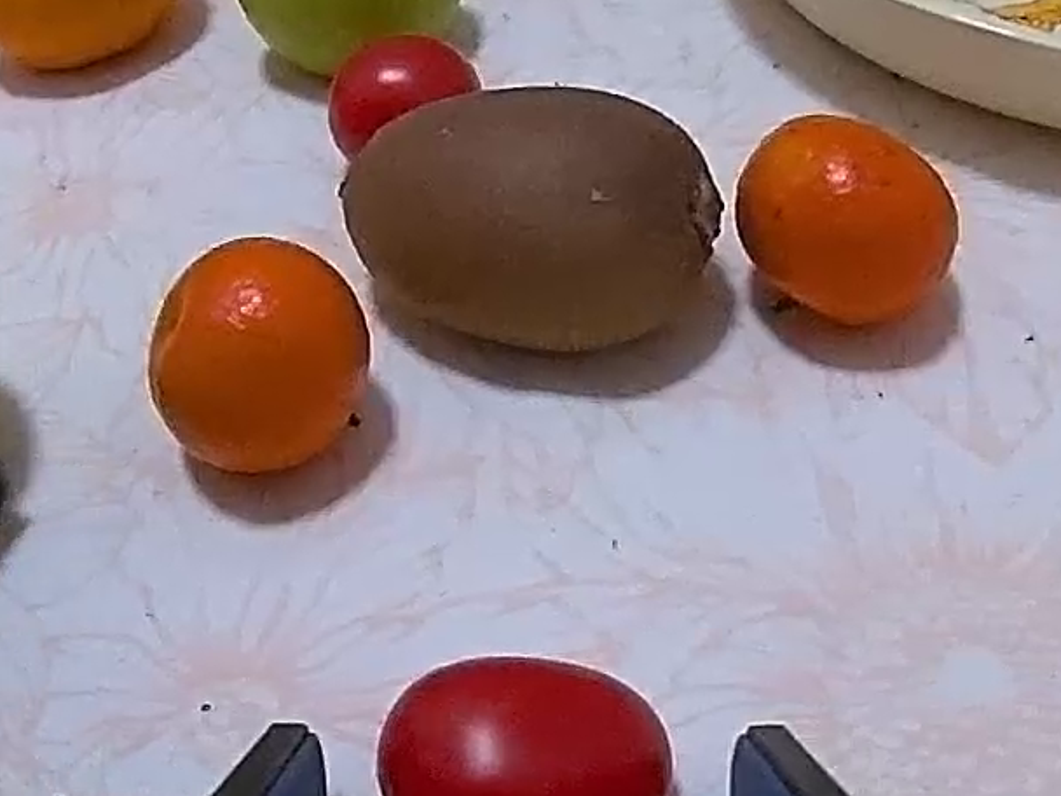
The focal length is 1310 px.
Question: If the picture were flipped upside down, would the brown kiwi be above the red tomato at <522, 770>?
Answer: No

Question: Compared with the red tomato at <522, 770>, does the brown kiwi need the focus ring turned more toward minimum focus?
Answer: No

Question: If a portrait-mode effect kept the foreground crisp and blurred the background, which of the red tomato at <522, 770> or the brown kiwi would end up sharper?
Answer: The red tomato

